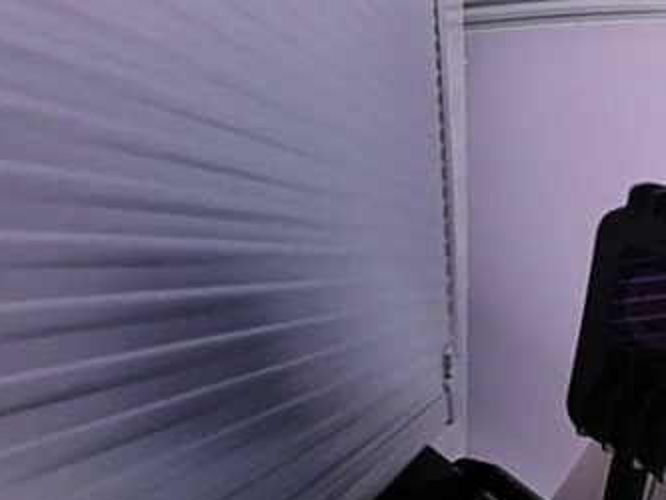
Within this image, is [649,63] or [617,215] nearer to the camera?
[617,215]

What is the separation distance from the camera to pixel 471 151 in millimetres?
662

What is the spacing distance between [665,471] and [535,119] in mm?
574

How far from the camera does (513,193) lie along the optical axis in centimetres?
64.0

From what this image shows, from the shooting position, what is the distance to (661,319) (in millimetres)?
117

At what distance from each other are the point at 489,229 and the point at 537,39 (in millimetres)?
200

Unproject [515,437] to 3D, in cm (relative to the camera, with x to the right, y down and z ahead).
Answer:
(16.1, 16.4, 59.7)

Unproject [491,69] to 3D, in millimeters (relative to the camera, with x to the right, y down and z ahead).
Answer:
(152, -180, 670)

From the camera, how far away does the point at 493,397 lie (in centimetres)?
61.1

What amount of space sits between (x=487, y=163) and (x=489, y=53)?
11.6 centimetres

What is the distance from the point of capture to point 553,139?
0.637 m

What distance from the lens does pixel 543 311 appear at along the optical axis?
61.0cm

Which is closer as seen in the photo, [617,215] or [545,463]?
[617,215]

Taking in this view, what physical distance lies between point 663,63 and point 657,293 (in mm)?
590

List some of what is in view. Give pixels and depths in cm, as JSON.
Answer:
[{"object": "ribbed lid", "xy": [39, 257], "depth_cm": 8.1}]

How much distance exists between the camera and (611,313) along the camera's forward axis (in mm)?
126

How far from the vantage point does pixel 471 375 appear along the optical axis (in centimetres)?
62.2
